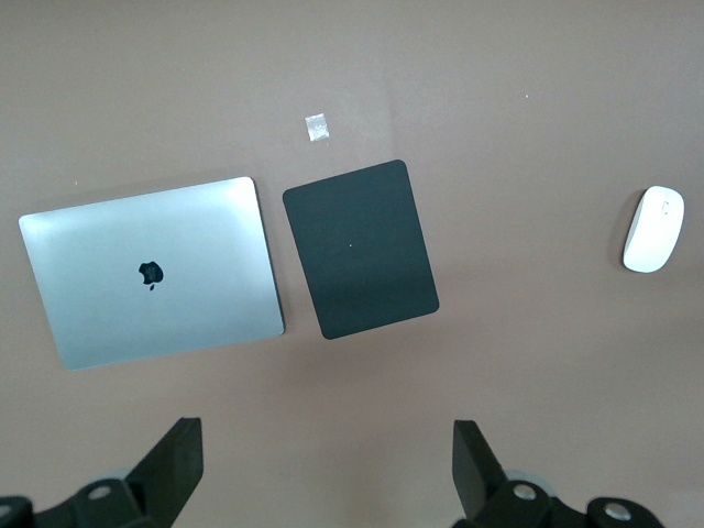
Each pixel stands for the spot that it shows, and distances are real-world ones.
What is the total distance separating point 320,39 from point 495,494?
0.535m

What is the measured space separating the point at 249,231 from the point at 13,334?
1.165ft

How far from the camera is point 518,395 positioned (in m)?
0.600

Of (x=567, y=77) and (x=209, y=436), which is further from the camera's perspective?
(x=209, y=436)

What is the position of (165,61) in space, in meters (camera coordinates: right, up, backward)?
(-0.232, 0.254, -0.516)

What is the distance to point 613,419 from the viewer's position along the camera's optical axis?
60.9cm

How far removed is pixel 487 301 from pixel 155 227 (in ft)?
1.464

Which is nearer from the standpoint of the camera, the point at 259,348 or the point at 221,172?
the point at 221,172

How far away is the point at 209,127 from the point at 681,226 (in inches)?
24.79

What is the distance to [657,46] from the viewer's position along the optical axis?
52.3cm

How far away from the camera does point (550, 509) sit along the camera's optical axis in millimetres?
99

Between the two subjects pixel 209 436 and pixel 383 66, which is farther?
pixel 209 436

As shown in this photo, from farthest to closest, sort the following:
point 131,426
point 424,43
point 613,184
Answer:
point 131,426 → point 613,184 → point 424,43

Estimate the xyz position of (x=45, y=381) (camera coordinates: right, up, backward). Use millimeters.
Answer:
(-428, -155, -583)

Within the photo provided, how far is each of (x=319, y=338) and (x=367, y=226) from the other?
0.542 feet

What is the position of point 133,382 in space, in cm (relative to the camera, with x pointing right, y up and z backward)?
(-30.7, -15.7, -58.6)

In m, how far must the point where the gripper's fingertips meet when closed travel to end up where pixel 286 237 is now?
0.412

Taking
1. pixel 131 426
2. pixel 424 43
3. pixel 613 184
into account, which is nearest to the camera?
pixel 424 43

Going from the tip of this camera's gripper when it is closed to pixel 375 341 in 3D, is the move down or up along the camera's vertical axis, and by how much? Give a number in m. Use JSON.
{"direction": "down", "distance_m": 0.037}

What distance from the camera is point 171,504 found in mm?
127

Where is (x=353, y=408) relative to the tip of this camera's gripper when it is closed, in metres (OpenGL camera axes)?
(0.008, -0.134, -0.434)

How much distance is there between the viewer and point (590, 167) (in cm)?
54.7

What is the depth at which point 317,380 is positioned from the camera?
0.590 meters

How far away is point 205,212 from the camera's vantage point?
541 millimetres

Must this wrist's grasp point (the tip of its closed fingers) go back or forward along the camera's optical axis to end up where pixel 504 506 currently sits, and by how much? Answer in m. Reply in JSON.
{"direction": "back", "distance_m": 0.065}

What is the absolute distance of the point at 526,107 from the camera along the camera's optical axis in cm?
53.3

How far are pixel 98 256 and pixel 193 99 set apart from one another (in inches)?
9.27
